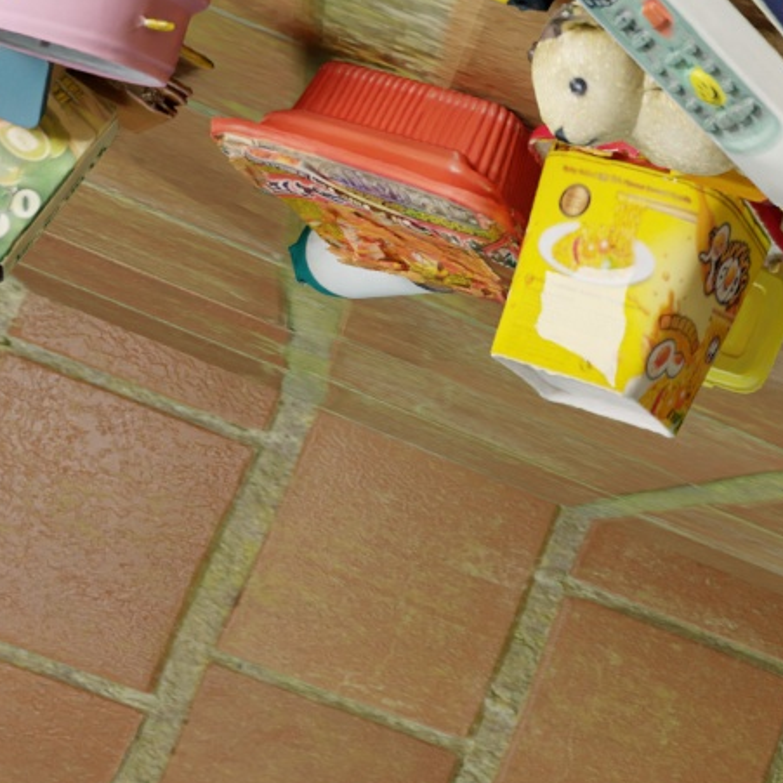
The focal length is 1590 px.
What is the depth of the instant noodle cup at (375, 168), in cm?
83.0
